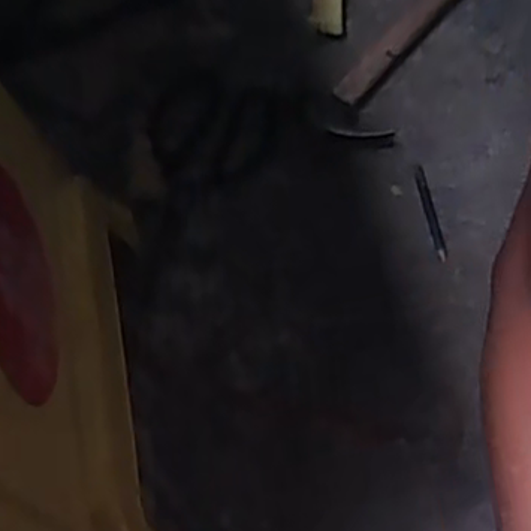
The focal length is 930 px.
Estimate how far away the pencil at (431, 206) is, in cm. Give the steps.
Edge pixels: (416, 165), (444, 261)
Actual size parallel to the image plane ≈ 8.1 cm
Size in the image = √((444 - 416)² + (261 - 165)²) = 100 px
Distance = focal length × actual size / size in the image = 930 × 8.1 / 100 = 75.3 cm
